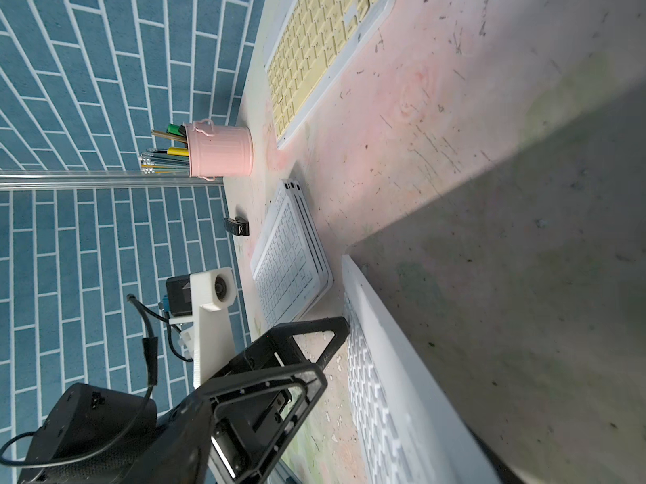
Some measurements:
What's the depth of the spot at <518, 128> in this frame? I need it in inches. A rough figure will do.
6
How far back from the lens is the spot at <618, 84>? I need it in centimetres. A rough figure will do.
11
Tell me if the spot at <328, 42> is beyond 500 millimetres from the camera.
no
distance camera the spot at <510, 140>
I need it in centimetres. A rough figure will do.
15
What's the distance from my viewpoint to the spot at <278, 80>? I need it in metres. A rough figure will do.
0.38
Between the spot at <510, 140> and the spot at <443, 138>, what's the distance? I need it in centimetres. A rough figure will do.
4
